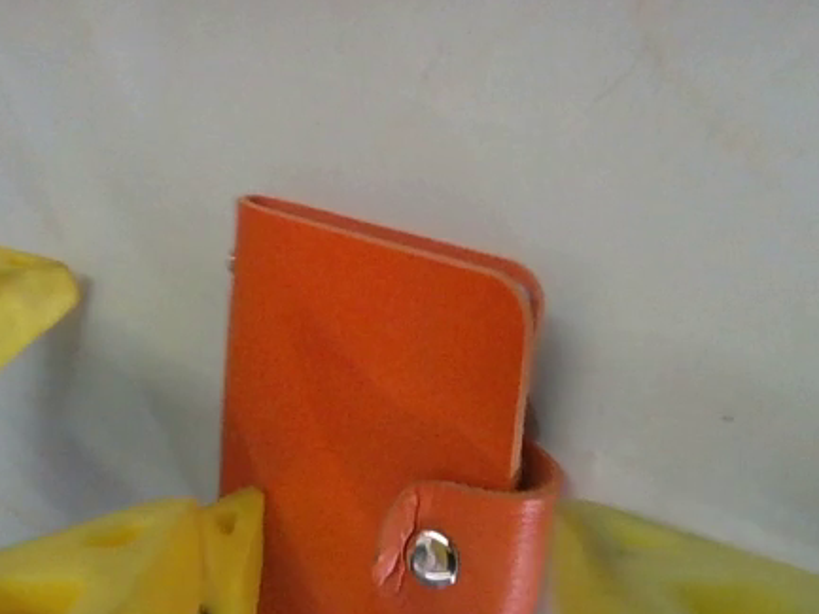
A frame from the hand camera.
The forward offset of the wallet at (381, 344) from the gripper's fingertips along the tool axis is 1.7 inches.
